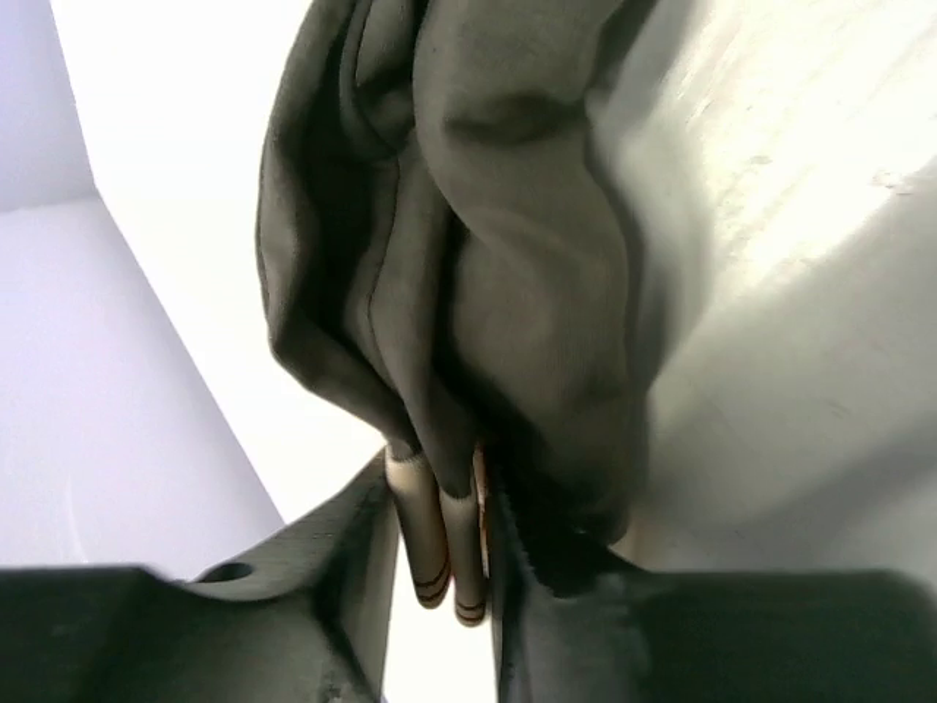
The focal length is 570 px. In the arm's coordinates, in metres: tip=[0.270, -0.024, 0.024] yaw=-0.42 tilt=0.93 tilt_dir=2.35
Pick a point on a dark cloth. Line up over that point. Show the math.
Dark cloth: at (441, 242)
Where the gripper would land: (494, 425)
Error right in the picture ≈ 0.002 m
Error up in the picture ≈ 0.058 m
Picture right, in the arm's axes = (cos(yaw), sin(yaw)) = (cos(-0.42), sin(-0.42)) = (0.913, -0.408)
Picture up, in the arm's axes = (-sin(yaw), cos(yaw)) = (0.408, 0.913)
Move = error right · picture right + error up · picture up = 0.002 · (0.913, -0.408) + 0.058 · (0.408, 0.913) = (0.025, 0.052) m
Target = tip + move = (0.270, -0.024) + (0.025, 0.052) = (0.295, 0.028) m
Distance to move = √(0.025² + 0.052²) = 0.058 m
Lined up before the move (within 0.02 m)? 0.058 ≥ 0.02, so no
